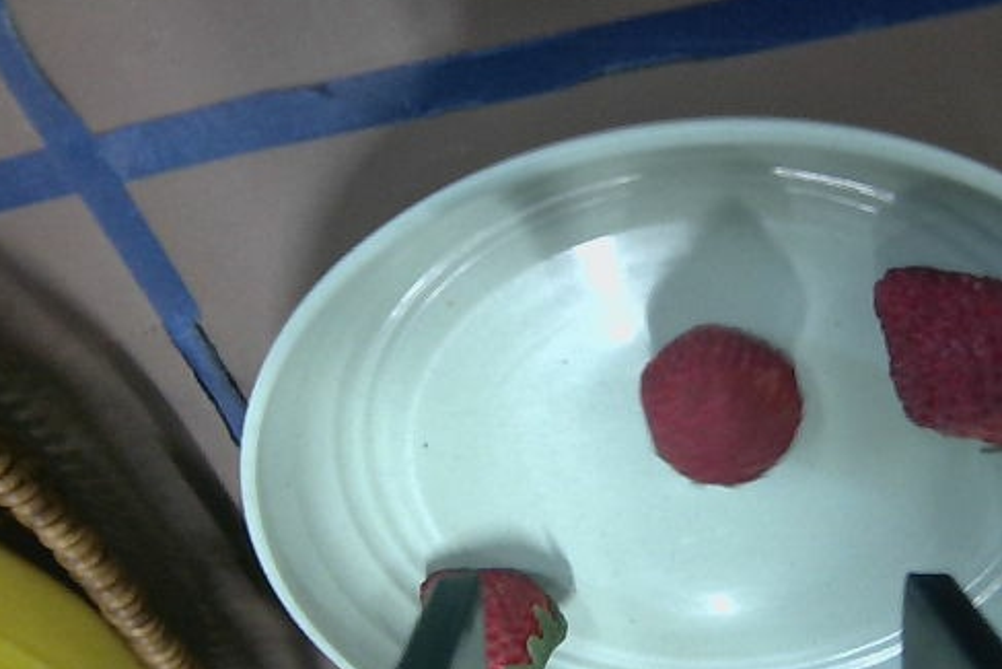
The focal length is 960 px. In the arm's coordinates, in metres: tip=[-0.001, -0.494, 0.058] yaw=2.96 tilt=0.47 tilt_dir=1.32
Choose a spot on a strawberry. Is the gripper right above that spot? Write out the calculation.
Strawberry: at (982, 350)
Spot straight below the gripper: (692, 425)
Error right in the picture: about 0.050 m
Error up in the picture: about 0.028 m
Picture right, in the arm's axes = (cos(yaw), sin(yaw)) = (cos(2.96), sin(2.96)) = (-0.984, 0.181)
Picture up, in the arm's axes = (-sin(yaw), cos(yaw)) = (-0.181, -0.984)
Move = error right * picture right + error up * picture up = 0.050 * (-0.984, 0.181) + 0.028 * (-0.181, -0.984) = (-0.054, -0.019) m
Target = tip + move = (-0.001, -0.494) + (-0.054, -0.019) = (-0.055, -0.513) m
Length of the move = sqrt((-0.054)^2 + (-0.019)^2) = 0.057 m
Lined up (within 0.02 m)? 0.057 >= 0.02, so no
